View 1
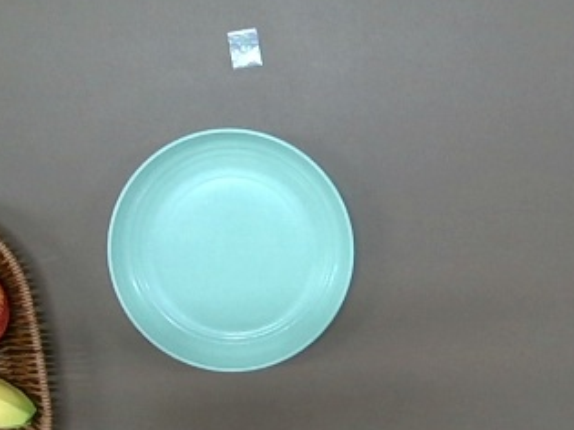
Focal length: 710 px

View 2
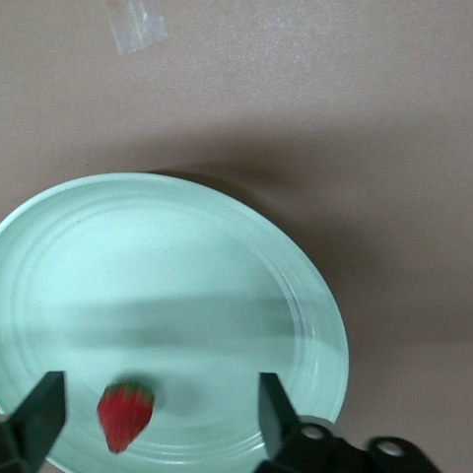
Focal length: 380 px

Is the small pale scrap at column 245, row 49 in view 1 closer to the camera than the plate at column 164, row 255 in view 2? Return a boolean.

False

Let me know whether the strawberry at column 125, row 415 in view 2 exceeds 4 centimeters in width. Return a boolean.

False

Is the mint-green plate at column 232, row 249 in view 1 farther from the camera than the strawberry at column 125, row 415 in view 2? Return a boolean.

True

